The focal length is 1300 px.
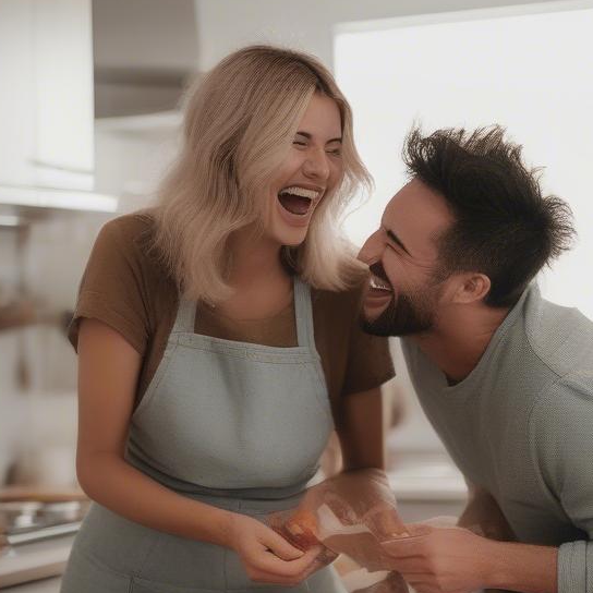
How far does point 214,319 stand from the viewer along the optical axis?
1.85 meters

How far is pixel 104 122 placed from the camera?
3.47 meters

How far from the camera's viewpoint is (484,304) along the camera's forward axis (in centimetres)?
171

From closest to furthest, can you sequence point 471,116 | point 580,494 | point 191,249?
point 580,494, point 191,249, point 471,116

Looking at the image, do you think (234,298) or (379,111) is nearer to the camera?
(234,298)

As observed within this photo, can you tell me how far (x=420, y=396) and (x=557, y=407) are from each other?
0.35 m

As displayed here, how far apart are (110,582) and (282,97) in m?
0.74

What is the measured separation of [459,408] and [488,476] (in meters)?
0.11

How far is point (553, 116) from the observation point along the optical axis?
3803 mm

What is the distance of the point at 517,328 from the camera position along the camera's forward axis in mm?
1646

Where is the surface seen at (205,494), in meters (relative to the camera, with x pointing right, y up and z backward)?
(-0.13, -0.28, -1.87)

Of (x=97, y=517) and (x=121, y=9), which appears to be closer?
(x=97, y=517)

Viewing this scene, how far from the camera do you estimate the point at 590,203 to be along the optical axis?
12.3 feet

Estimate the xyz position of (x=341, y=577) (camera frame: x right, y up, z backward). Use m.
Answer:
(0.07, -0.45, -2.05)

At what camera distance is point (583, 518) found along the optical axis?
1518mm

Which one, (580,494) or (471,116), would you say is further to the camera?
(471,116)

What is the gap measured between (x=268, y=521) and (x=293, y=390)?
19cm

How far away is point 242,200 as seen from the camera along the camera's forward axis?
1855 mm

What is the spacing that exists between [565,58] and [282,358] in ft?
7.25

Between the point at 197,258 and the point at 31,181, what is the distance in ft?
4.05

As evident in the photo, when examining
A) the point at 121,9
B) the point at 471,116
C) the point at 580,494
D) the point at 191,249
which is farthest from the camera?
the point at 471,116

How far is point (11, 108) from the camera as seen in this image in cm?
289

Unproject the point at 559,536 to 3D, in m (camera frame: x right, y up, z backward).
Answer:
(0.34, -0.31, -1.66)
